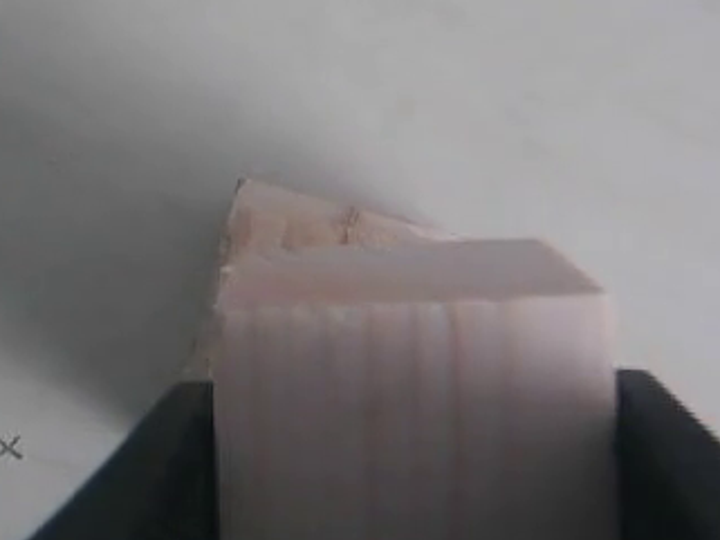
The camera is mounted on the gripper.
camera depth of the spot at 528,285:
0.115 m.
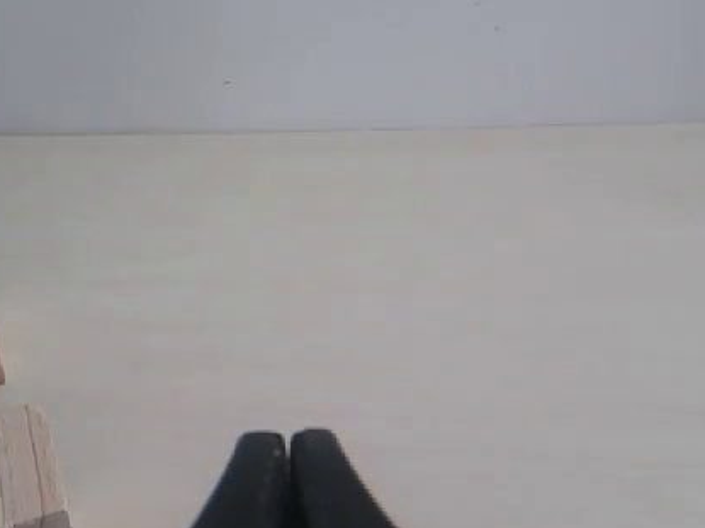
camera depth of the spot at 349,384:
0.417 m.
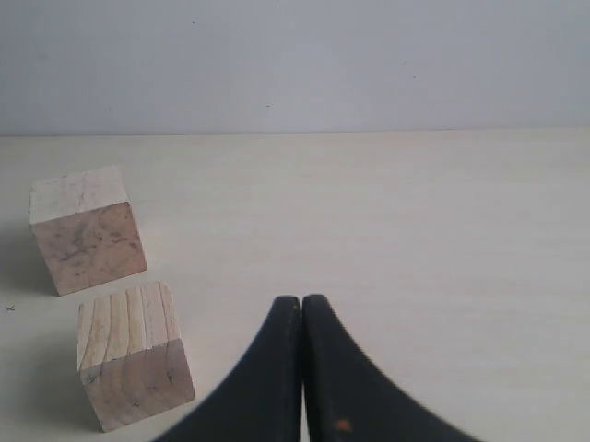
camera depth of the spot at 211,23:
0.617 m.
